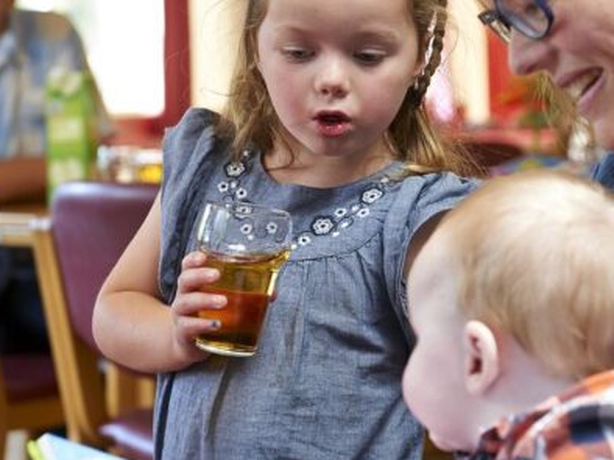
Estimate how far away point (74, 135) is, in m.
4.062
